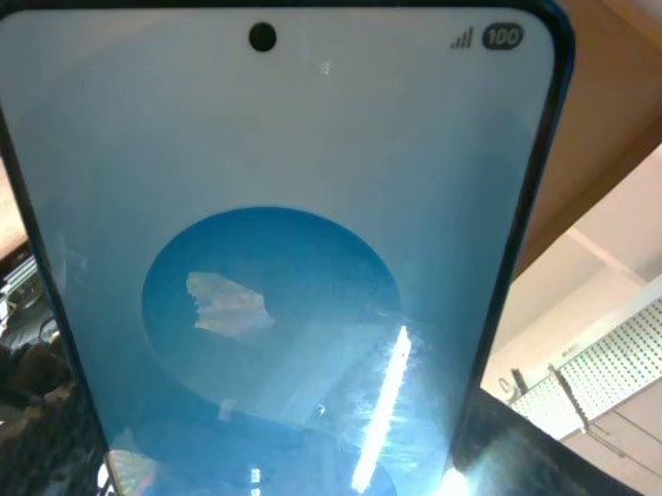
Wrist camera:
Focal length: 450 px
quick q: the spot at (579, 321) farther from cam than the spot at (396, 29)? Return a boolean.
True
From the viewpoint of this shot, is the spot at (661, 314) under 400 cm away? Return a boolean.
True
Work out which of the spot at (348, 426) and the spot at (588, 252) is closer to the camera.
The spot at (348, 426)
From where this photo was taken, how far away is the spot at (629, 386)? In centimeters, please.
218 cm
